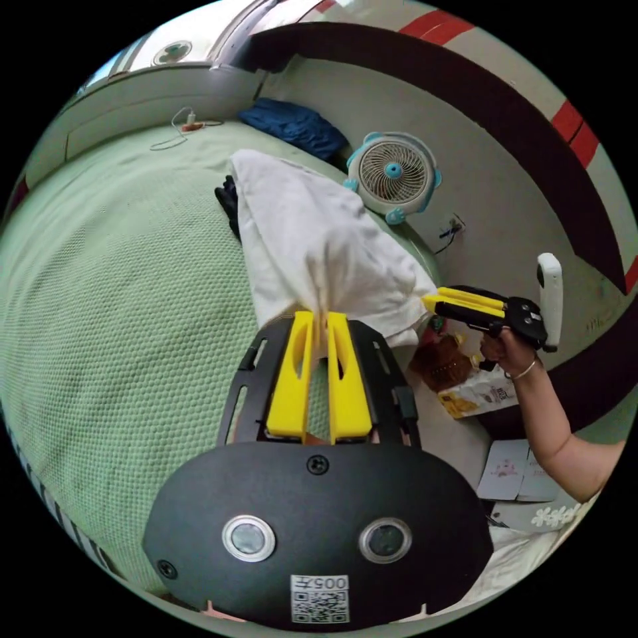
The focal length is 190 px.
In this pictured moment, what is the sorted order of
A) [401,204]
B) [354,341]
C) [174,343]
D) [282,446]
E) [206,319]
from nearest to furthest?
1. [282,446]
2. [354,341]
3. [174,343]
4. [206,319]
5. [401,204]

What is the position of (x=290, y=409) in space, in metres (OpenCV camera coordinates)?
(-0.012, 0.033, 0.068)

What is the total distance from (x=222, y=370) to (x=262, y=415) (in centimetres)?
13.0

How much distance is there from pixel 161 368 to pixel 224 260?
152mm

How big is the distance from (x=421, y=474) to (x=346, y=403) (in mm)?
39

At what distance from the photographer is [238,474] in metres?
0.04

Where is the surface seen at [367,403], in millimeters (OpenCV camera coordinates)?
(19, 33, 71)

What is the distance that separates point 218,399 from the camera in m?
0.15

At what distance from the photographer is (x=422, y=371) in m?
0.99

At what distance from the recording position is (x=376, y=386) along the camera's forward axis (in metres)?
0.08

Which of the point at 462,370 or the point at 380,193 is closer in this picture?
the point at 380,193

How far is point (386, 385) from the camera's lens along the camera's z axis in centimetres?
7.7

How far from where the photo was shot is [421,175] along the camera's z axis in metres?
0.42

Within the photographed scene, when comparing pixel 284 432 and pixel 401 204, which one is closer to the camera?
pixel 284 432

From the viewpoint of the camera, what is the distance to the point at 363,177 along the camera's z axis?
0.50 m

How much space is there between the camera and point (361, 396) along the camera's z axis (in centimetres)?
7.3

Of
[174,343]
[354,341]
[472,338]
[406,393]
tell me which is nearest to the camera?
[406,393]

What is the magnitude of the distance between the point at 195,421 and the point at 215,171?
19.50 inches

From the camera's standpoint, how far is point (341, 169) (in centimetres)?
69.6

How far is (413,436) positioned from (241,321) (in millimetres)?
194

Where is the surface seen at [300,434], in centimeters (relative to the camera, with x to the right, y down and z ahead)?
(-0.8, 4.1, 6.1)

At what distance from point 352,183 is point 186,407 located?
0.69 m

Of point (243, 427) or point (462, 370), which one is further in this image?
point (462, 370)
